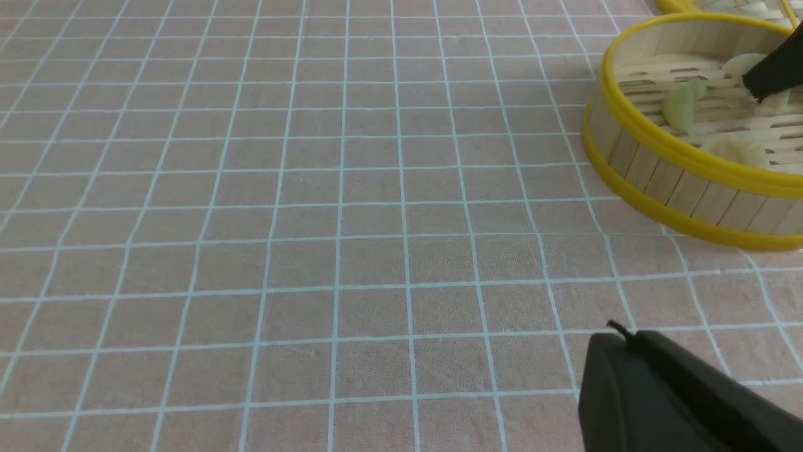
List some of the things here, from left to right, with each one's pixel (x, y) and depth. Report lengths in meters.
- round yellow-rimmed basket: [661, 172]; 0.399 m
- pale green object: [678, 105]; 0.455 m
- white object: [743, 149]; 0.399 m

